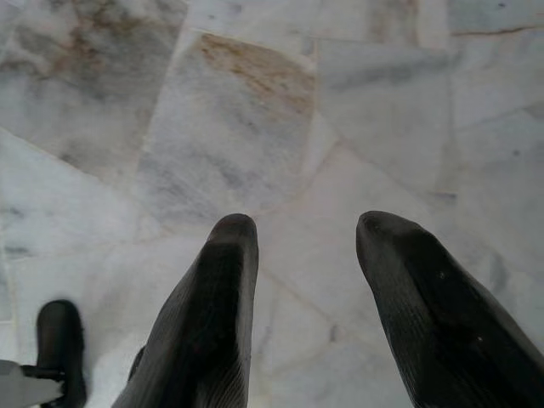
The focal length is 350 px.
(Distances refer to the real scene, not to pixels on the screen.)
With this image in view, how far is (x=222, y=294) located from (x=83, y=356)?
68.5cm

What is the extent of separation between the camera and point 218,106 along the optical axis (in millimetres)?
696

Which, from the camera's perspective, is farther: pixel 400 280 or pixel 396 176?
pixel 396 176

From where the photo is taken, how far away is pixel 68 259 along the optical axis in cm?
62.3

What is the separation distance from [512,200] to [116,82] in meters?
0.959

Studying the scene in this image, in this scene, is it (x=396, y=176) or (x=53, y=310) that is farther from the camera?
(x=396, y=176)

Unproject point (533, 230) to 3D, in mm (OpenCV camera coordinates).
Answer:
(655, 70, 846)

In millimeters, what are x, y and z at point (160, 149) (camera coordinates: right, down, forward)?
(-218, -104, 669)

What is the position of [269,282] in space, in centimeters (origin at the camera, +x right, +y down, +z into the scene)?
(-0.3, 15.5, 65.8)

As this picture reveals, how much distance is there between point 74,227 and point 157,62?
364mm

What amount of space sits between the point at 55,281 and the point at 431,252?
70.4 centimetres

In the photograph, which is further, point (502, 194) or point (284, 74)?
point (502, 194)

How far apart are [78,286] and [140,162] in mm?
254

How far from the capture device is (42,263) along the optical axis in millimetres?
616

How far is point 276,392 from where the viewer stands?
0.633 metres

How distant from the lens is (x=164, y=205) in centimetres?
65.6

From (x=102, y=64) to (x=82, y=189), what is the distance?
0.257 metres

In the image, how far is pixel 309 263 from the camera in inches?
26.47

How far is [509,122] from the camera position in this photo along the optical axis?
86.3 cm

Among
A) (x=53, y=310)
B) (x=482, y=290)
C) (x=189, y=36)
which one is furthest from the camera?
(x=189, y=36)

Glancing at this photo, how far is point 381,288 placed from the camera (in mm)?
83

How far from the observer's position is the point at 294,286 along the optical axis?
0.662 meters

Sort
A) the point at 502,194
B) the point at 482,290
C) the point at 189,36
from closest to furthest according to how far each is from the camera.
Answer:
the point at 482,290
the point at 189,36
the point at 502,194
